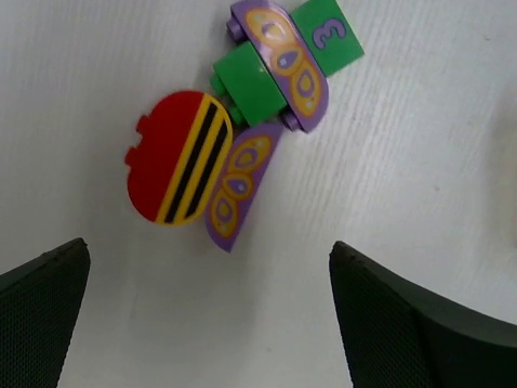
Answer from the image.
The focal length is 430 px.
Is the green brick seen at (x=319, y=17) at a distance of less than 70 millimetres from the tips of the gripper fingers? nope
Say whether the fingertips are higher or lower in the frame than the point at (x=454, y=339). higher
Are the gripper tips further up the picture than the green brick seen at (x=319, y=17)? nope
